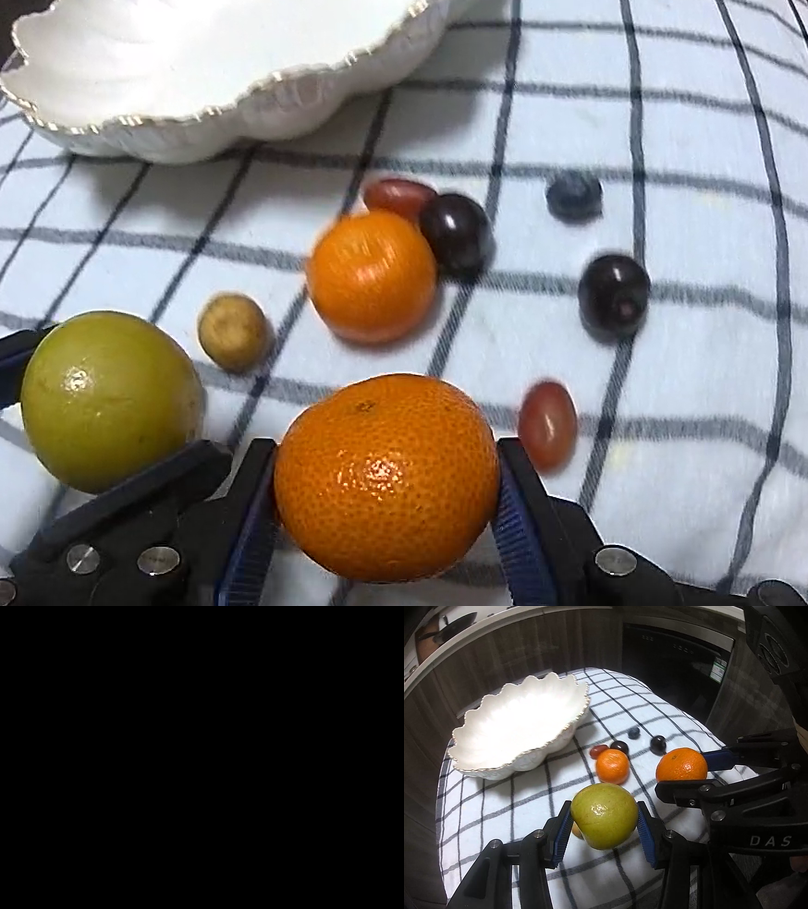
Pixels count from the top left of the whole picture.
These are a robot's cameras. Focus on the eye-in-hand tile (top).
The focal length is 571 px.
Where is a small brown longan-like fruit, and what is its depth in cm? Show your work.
Position in the image: (235, 331)
Edge pixels: (205, 303), (263, 361)
Apparent span = √((263 - 205)² + (361 - 303)²) = 82 px
Physical span ≈ 2.9 cm
Depth = focal length × physical span / apparent span = 571 × 2.9 / 82 = 20.2 cm
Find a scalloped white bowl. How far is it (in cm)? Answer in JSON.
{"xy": [101, 33], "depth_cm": 30.7}
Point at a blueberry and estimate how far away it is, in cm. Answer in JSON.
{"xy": [574, 197], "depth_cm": 20.2}
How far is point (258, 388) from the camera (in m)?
0.203
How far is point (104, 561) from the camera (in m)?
0.074
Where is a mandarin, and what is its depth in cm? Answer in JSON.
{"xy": [387, 476], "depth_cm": 9.3}
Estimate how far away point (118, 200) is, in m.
0.267
